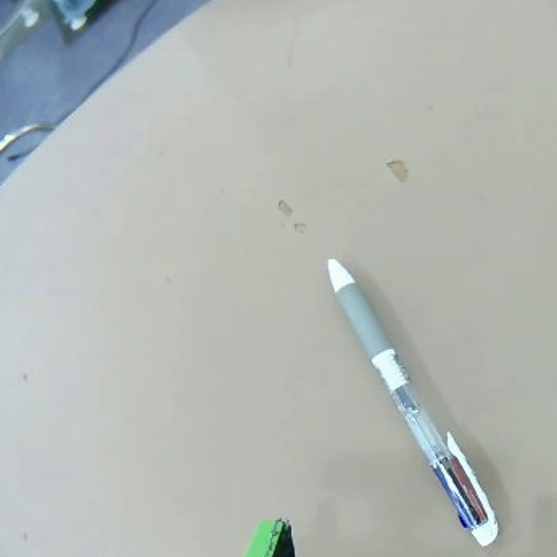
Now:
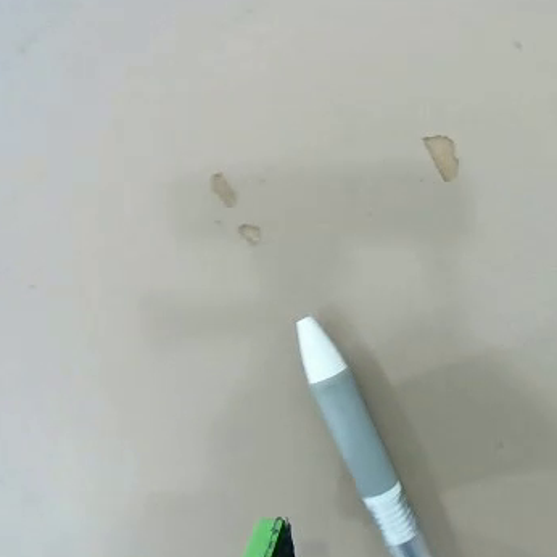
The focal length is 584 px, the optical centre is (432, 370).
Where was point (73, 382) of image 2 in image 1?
[191, 331]
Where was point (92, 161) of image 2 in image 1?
[209, 205]
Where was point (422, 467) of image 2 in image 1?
[409, 342]
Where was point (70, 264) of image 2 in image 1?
[194, 262]
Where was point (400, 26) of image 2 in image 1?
[368, 113]
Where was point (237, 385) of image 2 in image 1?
[294, 311]
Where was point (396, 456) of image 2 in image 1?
[392, 337]
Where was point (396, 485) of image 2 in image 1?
[391, 349]
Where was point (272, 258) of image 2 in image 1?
[313, 237]
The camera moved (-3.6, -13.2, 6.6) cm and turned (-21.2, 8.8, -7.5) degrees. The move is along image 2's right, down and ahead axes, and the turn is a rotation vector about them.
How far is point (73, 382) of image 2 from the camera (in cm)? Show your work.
In image 1: (191, 331)
Lens distortion: too large to triangulate
Depth by eye ≈ 15.4 cm
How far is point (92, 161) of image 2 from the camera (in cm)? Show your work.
In image 1: (209, 205)
Lens distortion: too large to triangulate
Depth by eye ≈ 14.0 cm
